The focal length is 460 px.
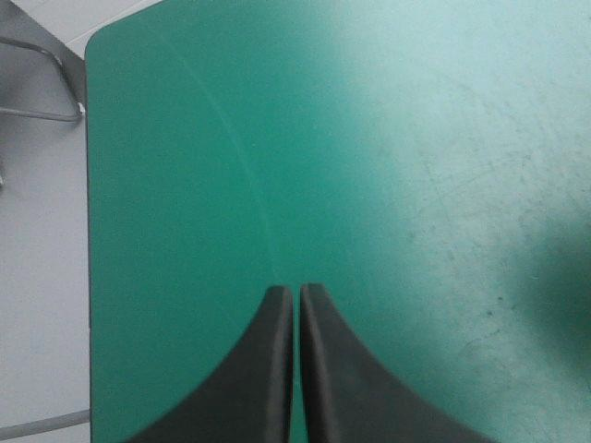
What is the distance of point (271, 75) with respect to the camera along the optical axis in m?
0.486

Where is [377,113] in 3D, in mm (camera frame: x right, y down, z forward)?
(81, -81, 431)

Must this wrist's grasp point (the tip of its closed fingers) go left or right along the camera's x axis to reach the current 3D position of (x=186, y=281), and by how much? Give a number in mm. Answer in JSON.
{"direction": "left", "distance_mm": 103}

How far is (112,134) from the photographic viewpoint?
21.13 inches

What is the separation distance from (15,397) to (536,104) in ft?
5.757

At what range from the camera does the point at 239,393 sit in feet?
0.232

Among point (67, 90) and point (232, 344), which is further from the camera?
point (67, 90)

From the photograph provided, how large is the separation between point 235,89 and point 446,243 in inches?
10.75

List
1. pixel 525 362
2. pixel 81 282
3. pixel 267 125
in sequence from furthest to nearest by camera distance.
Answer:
pixel 81 282 → pixel 267 125 → pixel 525 362

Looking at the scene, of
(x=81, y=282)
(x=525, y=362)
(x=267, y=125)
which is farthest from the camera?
(x=81, y=282)

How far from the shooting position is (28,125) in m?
1.944

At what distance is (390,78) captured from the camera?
1.439ft

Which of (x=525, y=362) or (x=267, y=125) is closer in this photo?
(x=525, y=362)

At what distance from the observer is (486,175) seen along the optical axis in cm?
37.8

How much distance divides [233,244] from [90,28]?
52.19 inches

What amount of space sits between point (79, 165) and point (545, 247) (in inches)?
68.68

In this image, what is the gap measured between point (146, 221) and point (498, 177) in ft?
1.111

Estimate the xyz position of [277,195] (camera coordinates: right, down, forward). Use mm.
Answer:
(-14, -3, 436)

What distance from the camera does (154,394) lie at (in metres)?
0.411

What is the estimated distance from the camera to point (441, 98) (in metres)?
0.415

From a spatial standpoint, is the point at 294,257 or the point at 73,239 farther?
the point at 73,239

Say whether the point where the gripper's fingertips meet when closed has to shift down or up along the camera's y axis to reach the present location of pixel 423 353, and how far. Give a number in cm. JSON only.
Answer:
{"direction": "down", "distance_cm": 8.6}

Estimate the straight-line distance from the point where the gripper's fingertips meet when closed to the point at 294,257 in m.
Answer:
0.290

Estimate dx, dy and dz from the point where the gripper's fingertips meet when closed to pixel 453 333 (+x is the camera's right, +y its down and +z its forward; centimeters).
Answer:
(12.1, 7.1, 22.7)

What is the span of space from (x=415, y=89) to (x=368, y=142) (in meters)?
0.065

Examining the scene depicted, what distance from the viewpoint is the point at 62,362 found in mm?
1500

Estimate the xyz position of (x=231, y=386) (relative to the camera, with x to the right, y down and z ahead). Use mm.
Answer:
(-10, 30, 73)
